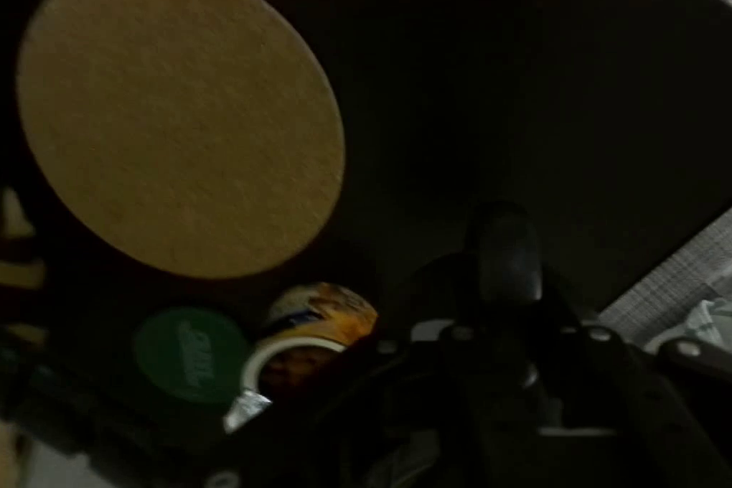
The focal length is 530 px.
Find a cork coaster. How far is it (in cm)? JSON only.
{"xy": [180, 118], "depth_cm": 30.3}
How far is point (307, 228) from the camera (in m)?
0.337
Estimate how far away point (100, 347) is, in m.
0.394
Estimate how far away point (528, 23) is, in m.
0.281
